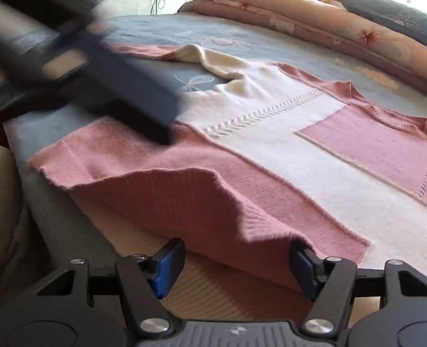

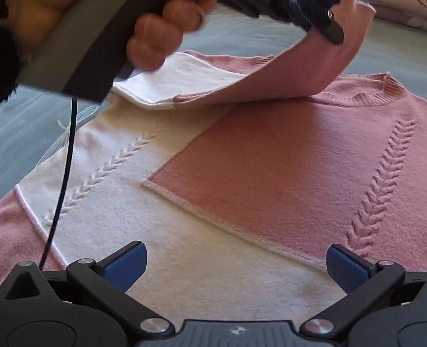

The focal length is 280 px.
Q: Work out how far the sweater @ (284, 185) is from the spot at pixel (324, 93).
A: 15.4 cm
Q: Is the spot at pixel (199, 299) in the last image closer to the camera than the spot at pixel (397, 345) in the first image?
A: no
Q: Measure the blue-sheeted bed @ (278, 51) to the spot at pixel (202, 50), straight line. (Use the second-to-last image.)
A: 31.8 cm
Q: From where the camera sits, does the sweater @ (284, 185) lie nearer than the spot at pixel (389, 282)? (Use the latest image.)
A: no
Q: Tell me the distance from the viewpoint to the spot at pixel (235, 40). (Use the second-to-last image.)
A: 73.3 cm
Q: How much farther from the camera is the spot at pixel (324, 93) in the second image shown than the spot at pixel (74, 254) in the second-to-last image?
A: 12.6 cm
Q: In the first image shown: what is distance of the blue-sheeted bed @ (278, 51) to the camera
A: 70.1 cm
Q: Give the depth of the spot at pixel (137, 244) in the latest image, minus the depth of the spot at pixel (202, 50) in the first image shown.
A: -35.4 cm
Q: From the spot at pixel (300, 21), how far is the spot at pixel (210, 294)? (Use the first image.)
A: 112.9 cm
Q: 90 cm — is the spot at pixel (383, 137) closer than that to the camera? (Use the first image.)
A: yes
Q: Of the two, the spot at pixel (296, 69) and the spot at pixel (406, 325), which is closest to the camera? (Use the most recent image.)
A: the spot at pixel (406, 325)
